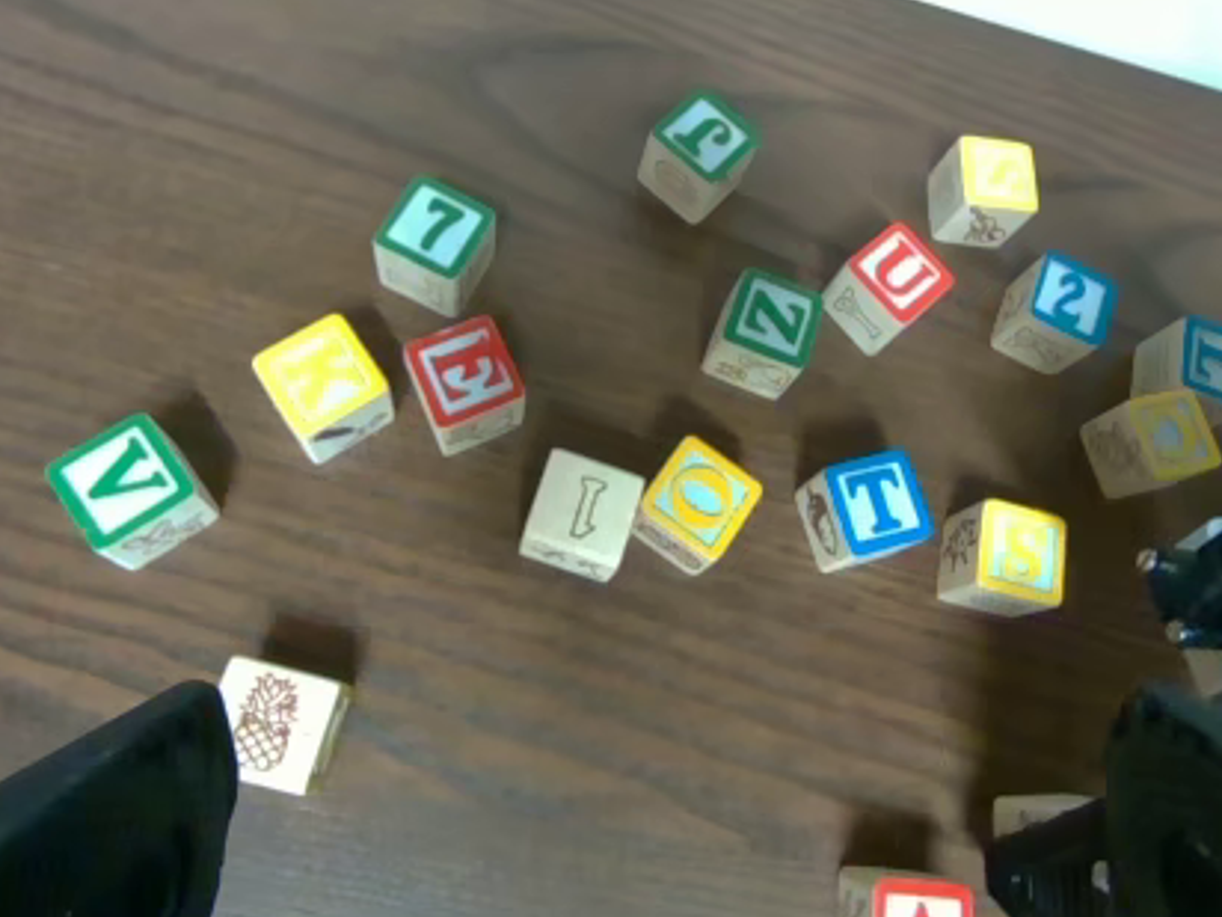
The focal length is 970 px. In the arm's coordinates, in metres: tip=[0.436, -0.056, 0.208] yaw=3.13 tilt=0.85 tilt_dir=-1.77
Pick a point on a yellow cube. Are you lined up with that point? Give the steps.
Yellow cube: at (698, 500)
Going straight down, the gripper lands at: (507, 762)
Error right in the picture ≈ 0.051 m
Error up in the picture ≈ 0.076 m
Picture right, in the arm's axes = (cos(yaw), sin(yaw)) = (cos(3.13), sin(3.13)) = (-1.000, 0.012)
Picture up, in the arm's axes = (-sin(yaw), cos(yaw)) = (-0.012, -1.000)
Move = error right × picture right + error up × picture up = 0.051 × (-1.000, 0.012) + 0.076 × (-0.012, -1.000) = (-0.052, -0.075) m
New position = tip + move = (0.436, -0.056) + (-0.052, -0.075) = (0.384, -0.131) m
Length of the move = √((-0.052)² + (-0.075)²) = 0.091 m
Lined up (within 0.02 m)? 0.091 ≥ 0.02, so no
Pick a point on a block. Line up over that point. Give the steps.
Block: at (137, 503)
Going straight down, the gripper lands at: (507, 762)
Error right in the picture ≈ -0.108 m
Error up in the picture ≈ 0.065 m
Picture right, in the arm's axes = (cos(yaw), sin(yaw)) = (cos(3.13), sin(3.13)) = (-1.000, 0.012)
Picture up, in the arm's axes = (-sin(yaw), cos(yaw)) = (-0.012, -1.000)
Move = error right × picture right + error up × picture up = -0.108 × (-1.000, 0.012) + 0.065 × (-0.012, -1.000) = (0.107, -0.066) m
New position = tip + move = (0.436, -0.056) + (0.107, -0.066) = (0.543, -0.122) m
Length of the move = √(0.107² + (-0.066)²) = 0.126 m
Lined up before moving (within 0.02 m)? 0.126 ≥ 0.02, so no
